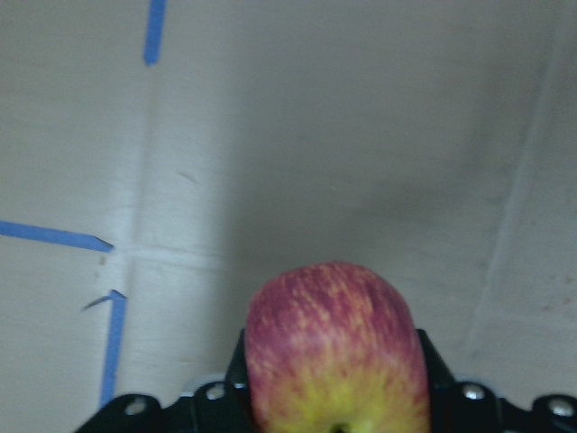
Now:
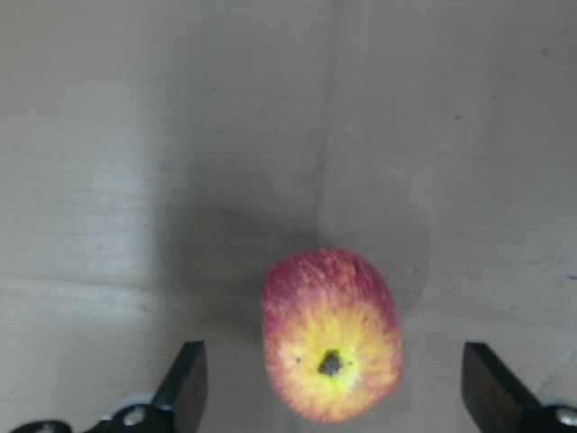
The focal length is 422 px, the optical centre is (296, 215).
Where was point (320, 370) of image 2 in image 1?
out of view
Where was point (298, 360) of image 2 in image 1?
out of view
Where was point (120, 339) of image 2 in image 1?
hidden
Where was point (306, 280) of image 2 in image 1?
moved
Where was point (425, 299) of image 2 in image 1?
out of view
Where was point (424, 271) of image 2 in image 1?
out of view
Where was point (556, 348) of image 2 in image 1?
out of view
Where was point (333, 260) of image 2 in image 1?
moved
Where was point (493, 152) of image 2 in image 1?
out of view
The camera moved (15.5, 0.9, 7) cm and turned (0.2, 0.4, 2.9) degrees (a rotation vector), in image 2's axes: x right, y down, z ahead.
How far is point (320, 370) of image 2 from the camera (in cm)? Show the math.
In image 1: out of view, so can't triangulate
Estimated depth ≈ 15.3 cm
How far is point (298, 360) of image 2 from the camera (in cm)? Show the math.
In image 1: out of view, so can't triangulate
Estimated depth ≈ 15.3 cm
